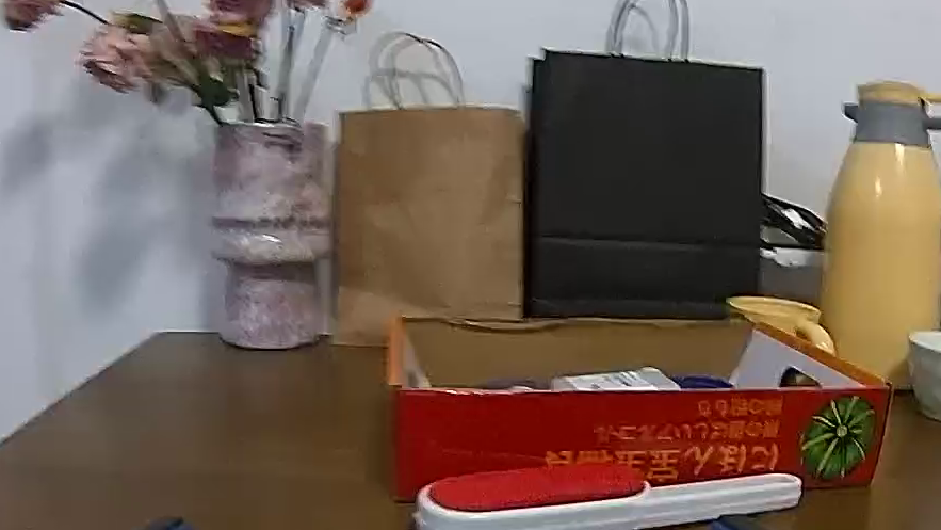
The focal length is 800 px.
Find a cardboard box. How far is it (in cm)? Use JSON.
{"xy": [821, 431], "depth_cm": 46.8}
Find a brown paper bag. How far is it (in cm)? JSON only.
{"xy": [431, 180], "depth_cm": 85.5}
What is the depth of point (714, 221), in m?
0.815
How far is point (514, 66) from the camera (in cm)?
88.8
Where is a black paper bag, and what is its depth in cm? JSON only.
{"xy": [644, 151], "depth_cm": 80.6}
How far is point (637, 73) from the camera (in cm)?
79.4
